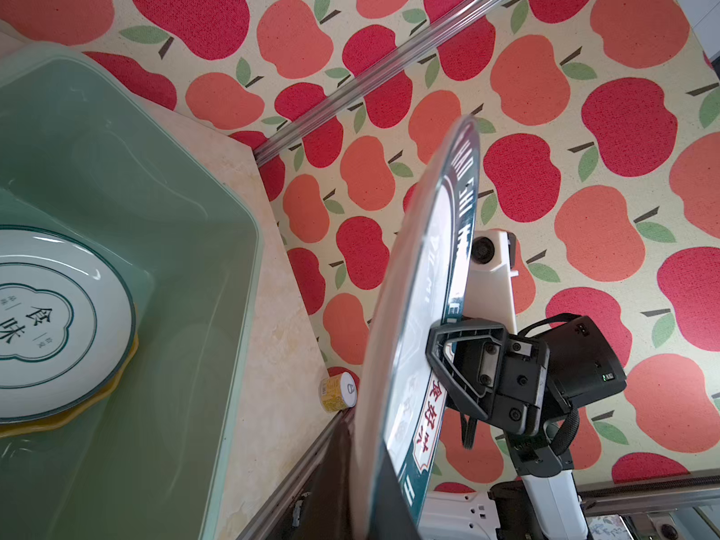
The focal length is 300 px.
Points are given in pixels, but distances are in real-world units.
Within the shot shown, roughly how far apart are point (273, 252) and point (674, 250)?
0.839 m

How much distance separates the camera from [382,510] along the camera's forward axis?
0.202ft

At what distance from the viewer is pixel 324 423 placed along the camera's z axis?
700 millimetres

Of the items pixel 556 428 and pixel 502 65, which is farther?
pixel 502 65

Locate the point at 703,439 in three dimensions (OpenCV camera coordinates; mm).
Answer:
(658, 303, 593)

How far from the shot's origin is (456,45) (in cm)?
70.6

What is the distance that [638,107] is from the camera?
594 millimetres

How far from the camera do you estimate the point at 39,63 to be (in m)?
0.227

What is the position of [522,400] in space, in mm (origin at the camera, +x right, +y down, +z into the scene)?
(116, 88, 220)

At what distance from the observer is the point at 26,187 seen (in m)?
0.334

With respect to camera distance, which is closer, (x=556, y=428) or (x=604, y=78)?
(x=556, y=428)

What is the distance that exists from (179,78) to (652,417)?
112.5 cm

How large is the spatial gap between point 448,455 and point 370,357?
83.4 cm

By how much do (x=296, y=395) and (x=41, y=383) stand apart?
16.72 inches

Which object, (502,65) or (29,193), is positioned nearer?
(29,193)

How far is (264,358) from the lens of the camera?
1.966ft

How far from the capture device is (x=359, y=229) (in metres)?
0.813
